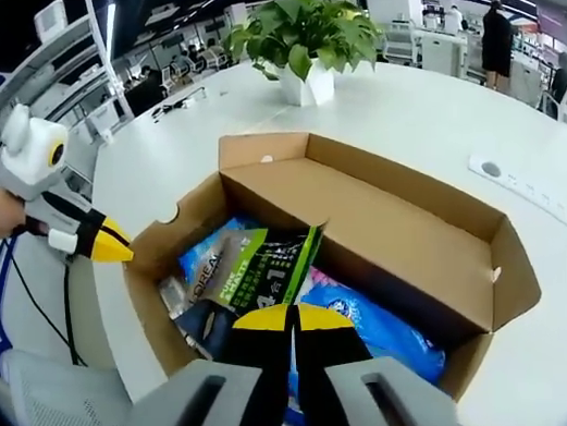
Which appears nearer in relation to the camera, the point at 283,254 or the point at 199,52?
the point at 283,254

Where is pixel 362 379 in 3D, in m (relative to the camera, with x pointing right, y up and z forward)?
(0.022, -0.049, 0.051)

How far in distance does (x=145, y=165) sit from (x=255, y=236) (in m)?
0.543

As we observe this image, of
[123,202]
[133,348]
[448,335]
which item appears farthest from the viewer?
[123,202]

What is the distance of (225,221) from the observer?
0.280m

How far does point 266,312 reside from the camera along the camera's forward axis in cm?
9.8

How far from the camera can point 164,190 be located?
434 millimetres

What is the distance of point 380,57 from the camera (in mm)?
2491

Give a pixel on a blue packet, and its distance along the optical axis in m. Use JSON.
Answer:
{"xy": [374, 328], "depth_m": 0.123}

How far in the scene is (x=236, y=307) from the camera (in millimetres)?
158

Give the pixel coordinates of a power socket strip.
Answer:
(520,182)

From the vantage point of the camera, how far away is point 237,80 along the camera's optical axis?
995 mm

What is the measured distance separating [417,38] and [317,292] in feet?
10.572

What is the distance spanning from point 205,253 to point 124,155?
0.747 m

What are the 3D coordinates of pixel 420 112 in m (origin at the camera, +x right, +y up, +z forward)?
(0.314, 0.229, 0.422)

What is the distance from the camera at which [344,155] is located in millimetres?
300

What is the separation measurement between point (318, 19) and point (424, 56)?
268.8cm

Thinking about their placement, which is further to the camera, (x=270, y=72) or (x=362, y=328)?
(x=270, y=72)

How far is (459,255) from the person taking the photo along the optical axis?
0.507 ft
